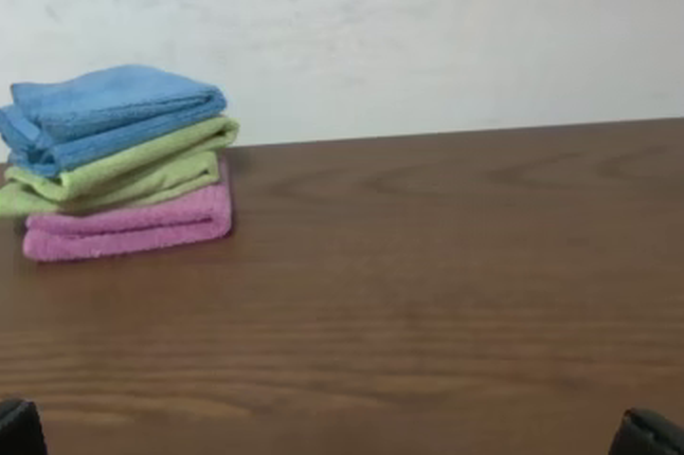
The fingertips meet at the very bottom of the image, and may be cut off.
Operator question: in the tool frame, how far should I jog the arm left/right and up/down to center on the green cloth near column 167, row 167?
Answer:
left: 4.8 in / down: 4.2 in
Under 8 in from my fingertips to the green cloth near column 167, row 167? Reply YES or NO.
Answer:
NO
